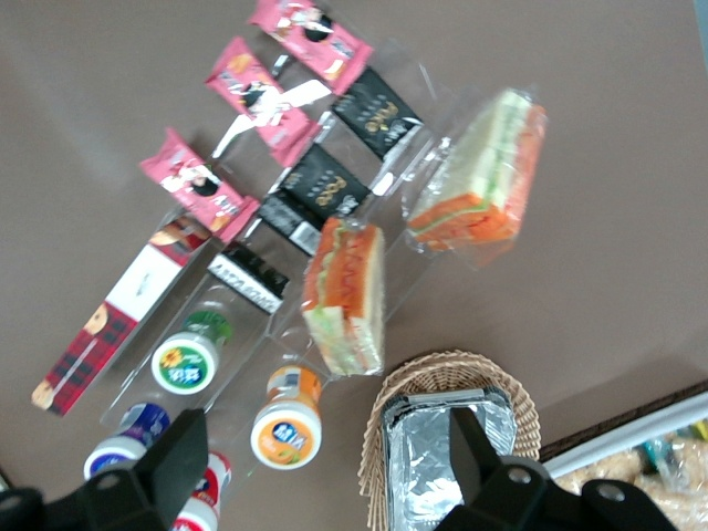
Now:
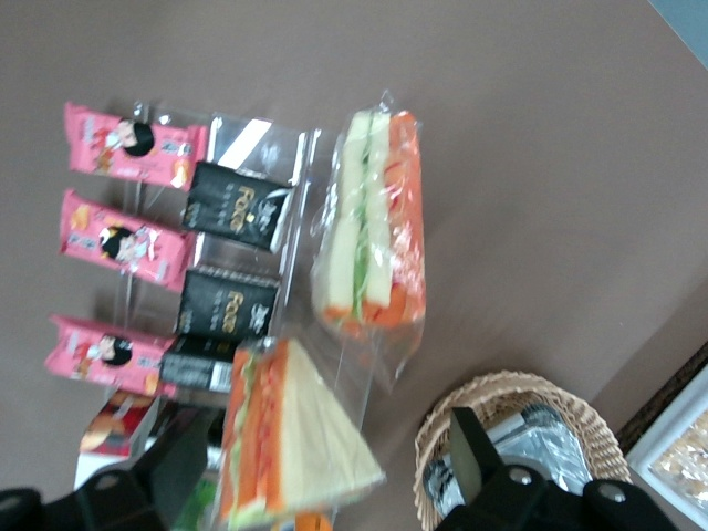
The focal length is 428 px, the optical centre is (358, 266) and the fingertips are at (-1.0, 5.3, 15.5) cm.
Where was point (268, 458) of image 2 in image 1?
[352, 287]
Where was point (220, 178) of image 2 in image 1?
[378, 87]
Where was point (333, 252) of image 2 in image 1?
[479, 162]
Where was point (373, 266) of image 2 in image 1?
[501, 185]
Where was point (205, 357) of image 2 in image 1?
[297, 213]
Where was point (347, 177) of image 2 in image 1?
[497, 125]
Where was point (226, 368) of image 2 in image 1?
[309, 229]
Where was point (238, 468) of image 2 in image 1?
[325, 286]
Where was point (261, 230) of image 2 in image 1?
[386, 140]
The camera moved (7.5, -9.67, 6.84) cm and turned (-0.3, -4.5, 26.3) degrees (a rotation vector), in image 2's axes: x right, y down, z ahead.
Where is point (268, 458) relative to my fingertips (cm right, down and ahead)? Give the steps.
Match in image 1: (352, 287)
Lens distortion: small
Without the rotation = (352, 287) rotated by (0.3, 4.5, -26.3) degrees = (394, 278)
Disparity in y = 278 - 458 = -180 px
Pixels from centre = 278 - 266 = 12 px
Depth = (focal length · move down - pixels from centre · move ahead) / disparity = (428 · (-9.67) - 12 · 6.84) / (-180) = (-4138.76 - 82.08) / (-180) = -4220.84 / (-180) = 23.4 cm
Right of the camera = (x - centre x) · depth / focal length = (268 - 358) · 23.4 / 428 = -4.9 cm
Down from the camera = (y - centre y) · depth / focal length = (458 - 266) · 23.4 / 428 = 10.5 cm
Offset = (right, down, depth) - fingertips = (-4.9, 10.5, 23.4) - (-1.0, 5.3, 15.5) = (-3.9, 5.2, 7.9) cm
Between the fingers? no
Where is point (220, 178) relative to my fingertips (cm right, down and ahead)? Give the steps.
Match in image 1: (378, 87)
Lens distortion: small
Without the rotation = (378, 87) rotated by (0.3, 4.5, -26.3) degrees = (328, 87)
Disparity in x = 328 - 220 = 108 px
Pixels from centre = 328 - 358 = -30 px
Depth = (focal length · move right - pixels from centre · move ahead) / disparity = (428 · 7.5 - (-30) · 6.84) / 108 = (3210 - (-205.2)) / 108 = 3415.2 / 108 = 31.6 cm
Right of the camera = (x - centre x) · depth / focal length = (220 - 358) · 31.6 / 428 = -10.2 cm
Down from the camera = (y - centre y) · depth / focal length = (178 - 266) · 31.6 / 428 = -6.5 cm
Offset = (right, down, depth) - fingertips = (-10.2, -6.5, 31.6) - (-1.0, 5.3, 15.5) = (-9.2, -11.8, 16.1) cm
Between the fingers? no
